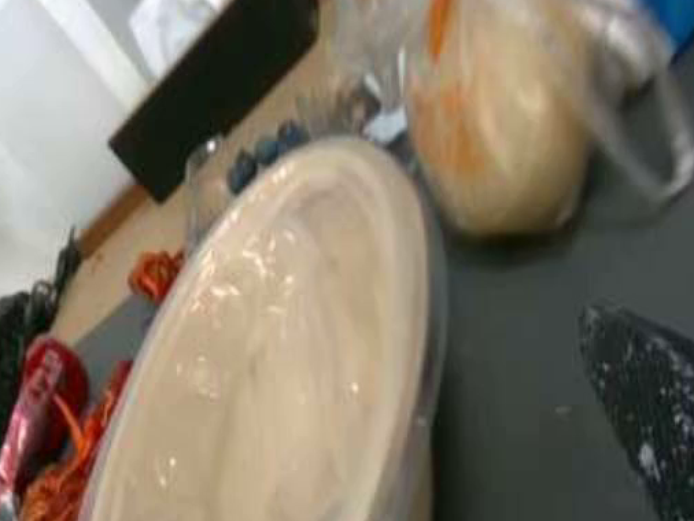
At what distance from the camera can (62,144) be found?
774 millimetres

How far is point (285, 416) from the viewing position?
0.822ft

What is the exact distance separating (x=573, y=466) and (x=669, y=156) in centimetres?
10.0

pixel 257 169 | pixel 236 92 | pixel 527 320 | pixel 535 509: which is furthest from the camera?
pixel 236 92

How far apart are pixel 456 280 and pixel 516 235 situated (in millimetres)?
28

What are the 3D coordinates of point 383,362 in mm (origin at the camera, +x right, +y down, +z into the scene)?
(9, 22, 190)

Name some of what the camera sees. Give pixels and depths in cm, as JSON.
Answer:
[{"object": "bowl", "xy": [257, 450], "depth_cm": 25.2}]

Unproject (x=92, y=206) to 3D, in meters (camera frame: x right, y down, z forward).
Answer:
(-0.329, -0.053, 0.819)

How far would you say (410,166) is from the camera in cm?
37.8

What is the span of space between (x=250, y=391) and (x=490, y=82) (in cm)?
13.2

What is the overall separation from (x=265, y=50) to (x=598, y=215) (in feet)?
1.48

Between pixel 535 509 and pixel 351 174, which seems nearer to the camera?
pixel 535 509

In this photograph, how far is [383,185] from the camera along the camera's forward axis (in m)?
0.24

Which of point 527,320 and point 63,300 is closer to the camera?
point 527,320

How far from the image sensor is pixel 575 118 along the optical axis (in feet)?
0.84

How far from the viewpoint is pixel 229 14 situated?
636 millimetres

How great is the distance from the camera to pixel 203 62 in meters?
0.66

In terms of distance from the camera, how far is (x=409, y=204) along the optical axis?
228 millimetres
